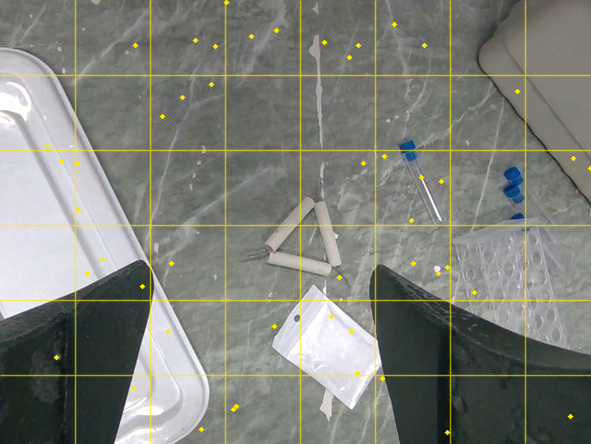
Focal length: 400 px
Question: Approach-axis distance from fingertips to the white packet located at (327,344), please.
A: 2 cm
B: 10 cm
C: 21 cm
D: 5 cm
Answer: D

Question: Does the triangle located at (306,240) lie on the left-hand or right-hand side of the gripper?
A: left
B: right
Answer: B

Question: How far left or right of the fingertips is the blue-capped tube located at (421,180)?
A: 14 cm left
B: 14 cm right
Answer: B

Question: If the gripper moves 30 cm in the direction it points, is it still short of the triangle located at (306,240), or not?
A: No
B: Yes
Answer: A

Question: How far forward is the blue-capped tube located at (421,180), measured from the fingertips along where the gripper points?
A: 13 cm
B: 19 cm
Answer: B

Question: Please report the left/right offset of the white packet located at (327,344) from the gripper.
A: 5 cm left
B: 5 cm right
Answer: B

